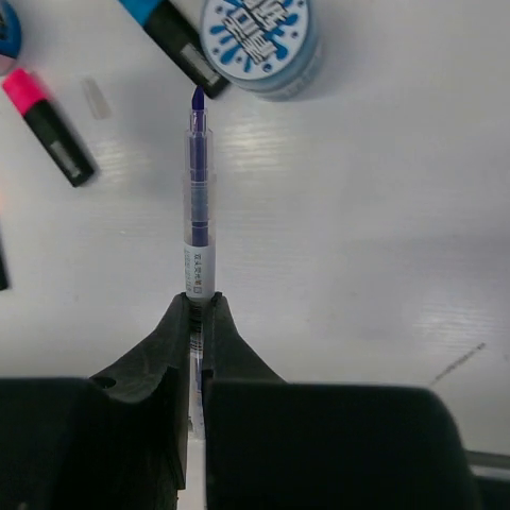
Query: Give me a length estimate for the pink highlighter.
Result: about 10.6 centimetres
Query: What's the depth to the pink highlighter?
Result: about 34.0 centimetres
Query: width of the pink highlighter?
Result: about 2.5 centimetres
